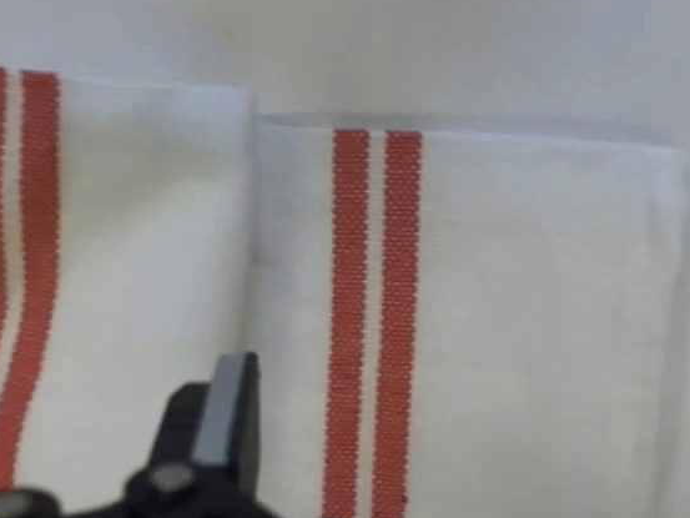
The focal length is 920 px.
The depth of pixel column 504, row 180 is 255 mm.
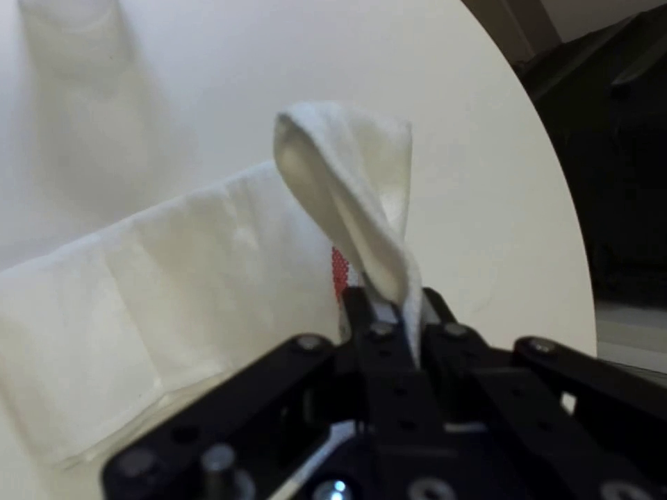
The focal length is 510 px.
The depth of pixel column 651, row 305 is 863 mm.
